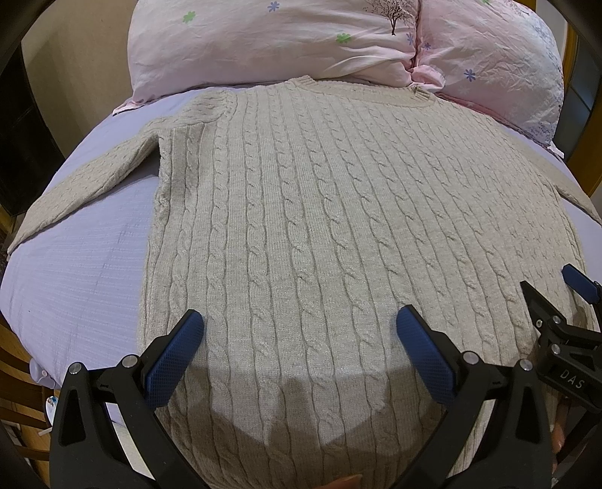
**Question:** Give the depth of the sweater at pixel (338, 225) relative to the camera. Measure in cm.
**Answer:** 14.0

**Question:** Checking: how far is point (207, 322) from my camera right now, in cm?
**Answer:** 11.1

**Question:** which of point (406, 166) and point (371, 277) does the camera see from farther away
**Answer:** point (406, 166)

